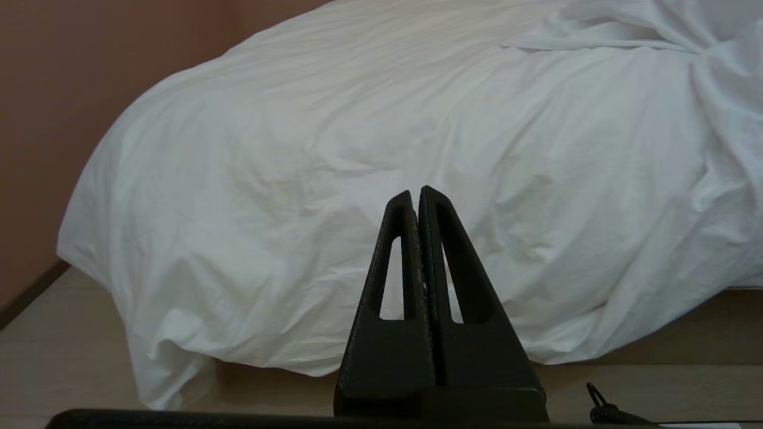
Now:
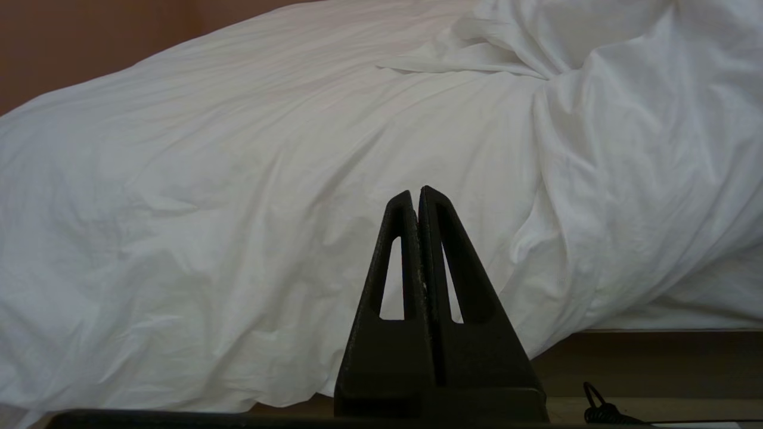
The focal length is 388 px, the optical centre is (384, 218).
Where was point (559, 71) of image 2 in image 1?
[706, 44]
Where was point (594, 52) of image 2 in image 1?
[759, 22]
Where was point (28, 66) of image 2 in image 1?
[99, 59]
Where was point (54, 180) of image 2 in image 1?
[231, 145]
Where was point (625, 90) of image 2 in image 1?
out of view
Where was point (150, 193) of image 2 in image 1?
[331, 155]
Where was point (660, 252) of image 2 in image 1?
out of view
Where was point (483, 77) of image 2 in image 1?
[626, 51]
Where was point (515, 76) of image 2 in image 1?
[657, 50]
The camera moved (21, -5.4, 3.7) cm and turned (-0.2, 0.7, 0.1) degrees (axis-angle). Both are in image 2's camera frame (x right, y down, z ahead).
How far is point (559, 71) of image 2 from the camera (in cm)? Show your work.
Same point in image 1: (706, 44)
Lens distortion: small
Corrected for the turn = (706, 44) rotated by (0.2, -0.7, -0.1) degrees = (698, 44)
Parallax in x = 698 - 559 = 139 px
Pixels from centre = 698 - 384 = 314 px
Depth = (focal length * move right - pixels from centre * move ahead) / parallax = (388 * 21 - 314 * 3.7) / 139 = (8148 - 1161.8) / 139 = 6986.2 / 139 = 50.3 cm
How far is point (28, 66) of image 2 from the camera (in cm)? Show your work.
Same point in image 1: (99, 59)
Lens distortion: too large to triangulate
Depth by eye: about 145.9 cm
